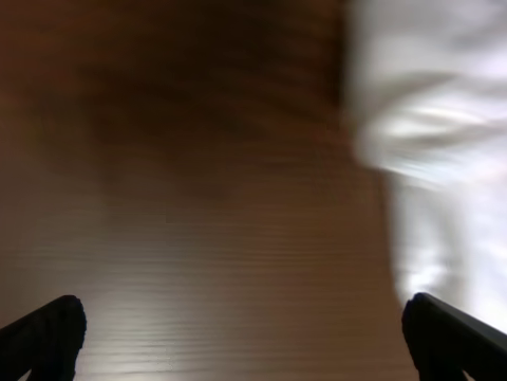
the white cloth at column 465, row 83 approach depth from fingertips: 175 millimeters
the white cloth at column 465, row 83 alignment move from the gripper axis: right by 153 millimeters, up by 36 millimeters
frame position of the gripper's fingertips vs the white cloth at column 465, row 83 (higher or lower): lower
